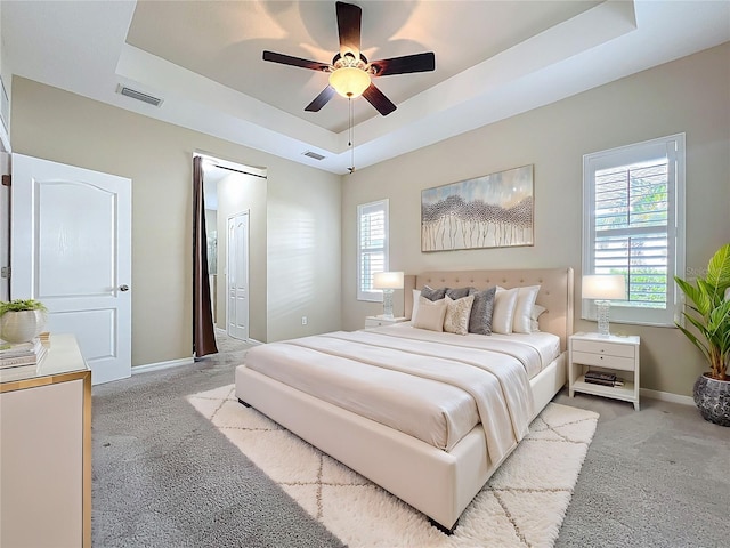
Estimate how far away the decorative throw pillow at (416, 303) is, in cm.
420.7
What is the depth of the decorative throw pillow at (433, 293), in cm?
385.7
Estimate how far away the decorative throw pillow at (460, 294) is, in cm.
363.5
